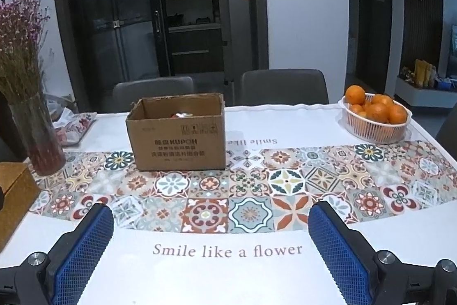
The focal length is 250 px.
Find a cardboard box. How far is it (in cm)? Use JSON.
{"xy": [165, 142], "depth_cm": 60.0}
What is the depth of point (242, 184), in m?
0.58
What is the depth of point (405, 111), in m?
0.61
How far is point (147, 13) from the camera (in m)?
1.67
